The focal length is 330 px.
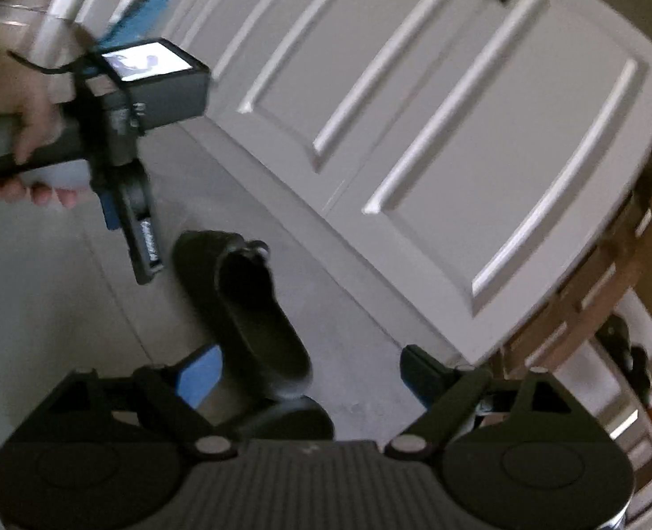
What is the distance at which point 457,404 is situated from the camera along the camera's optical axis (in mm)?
71

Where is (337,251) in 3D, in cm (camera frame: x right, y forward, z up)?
(2.2, 63.6, 2.5)

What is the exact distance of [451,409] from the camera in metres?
0.07

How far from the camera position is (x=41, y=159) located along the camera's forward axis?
0.12 metres

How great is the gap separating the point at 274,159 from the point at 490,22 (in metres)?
0.52

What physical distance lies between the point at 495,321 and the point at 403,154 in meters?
0.32

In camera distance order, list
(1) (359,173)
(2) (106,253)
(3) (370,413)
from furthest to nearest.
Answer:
(1) (359,173), (3) (370,413), (2) (106,253)

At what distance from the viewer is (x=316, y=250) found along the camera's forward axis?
658 mm

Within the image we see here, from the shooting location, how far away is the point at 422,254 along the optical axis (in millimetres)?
544

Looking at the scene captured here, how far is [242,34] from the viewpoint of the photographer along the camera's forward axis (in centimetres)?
66.0

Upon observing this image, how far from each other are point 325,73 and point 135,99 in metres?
0.55

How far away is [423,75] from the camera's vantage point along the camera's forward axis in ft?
1.64

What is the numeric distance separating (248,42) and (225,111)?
187 millimetres

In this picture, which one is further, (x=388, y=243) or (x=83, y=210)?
(x=388, y=243)

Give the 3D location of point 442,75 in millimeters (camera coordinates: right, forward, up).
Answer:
(203, 483, 326)

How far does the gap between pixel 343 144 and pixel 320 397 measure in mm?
434

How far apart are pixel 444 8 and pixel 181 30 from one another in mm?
765

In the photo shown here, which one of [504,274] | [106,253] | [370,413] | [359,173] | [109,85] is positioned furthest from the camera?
[359,173]

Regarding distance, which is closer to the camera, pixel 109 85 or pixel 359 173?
pixel 109 85

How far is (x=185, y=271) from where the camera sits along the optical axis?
0.38 m

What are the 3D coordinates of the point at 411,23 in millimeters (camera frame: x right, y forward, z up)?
(165, 487, 450)

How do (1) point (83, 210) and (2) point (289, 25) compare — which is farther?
(2) point (289, 25)

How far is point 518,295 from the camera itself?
0.47 metres
